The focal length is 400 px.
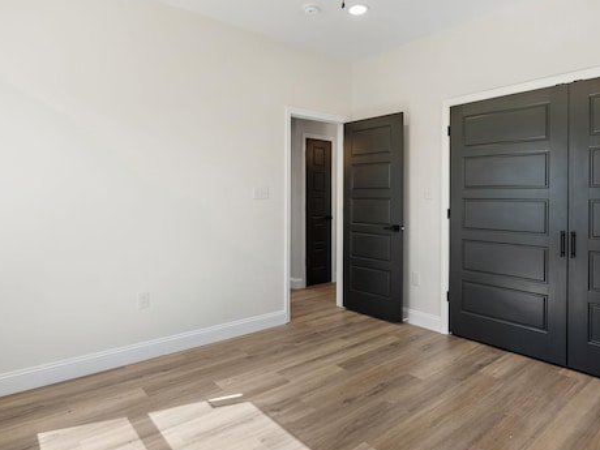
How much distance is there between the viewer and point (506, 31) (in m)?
3.26

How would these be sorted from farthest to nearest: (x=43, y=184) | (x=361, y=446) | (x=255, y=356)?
(x=255, y=356) > (x=43, y=184) > (x=361, y=446)

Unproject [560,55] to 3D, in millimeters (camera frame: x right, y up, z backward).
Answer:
(2014, 1315, -2977)

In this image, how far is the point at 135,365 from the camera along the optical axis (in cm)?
314

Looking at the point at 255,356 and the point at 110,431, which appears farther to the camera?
the point at 255,356

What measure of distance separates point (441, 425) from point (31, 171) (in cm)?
304

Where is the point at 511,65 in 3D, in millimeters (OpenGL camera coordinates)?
(1792, 1349, -3261)

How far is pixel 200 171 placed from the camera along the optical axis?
11.4 feet

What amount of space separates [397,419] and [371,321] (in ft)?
6.08

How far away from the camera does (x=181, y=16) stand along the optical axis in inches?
130

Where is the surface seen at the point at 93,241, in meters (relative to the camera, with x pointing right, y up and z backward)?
(-1.53, -0.12, -2.97)

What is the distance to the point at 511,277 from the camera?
332 centimetres

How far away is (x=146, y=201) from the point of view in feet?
10.5

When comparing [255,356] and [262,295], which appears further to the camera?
[262,295]

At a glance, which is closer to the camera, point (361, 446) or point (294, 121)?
point (361, 446)

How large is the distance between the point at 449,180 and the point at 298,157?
254 cm

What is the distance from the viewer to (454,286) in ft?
12.2

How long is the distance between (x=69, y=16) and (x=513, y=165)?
358cm

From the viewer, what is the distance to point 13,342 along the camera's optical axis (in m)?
2.69

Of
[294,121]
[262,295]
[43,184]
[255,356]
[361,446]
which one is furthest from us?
[294,121]

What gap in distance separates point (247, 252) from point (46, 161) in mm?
1804

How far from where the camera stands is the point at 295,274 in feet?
19.1

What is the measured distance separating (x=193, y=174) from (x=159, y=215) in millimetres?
465
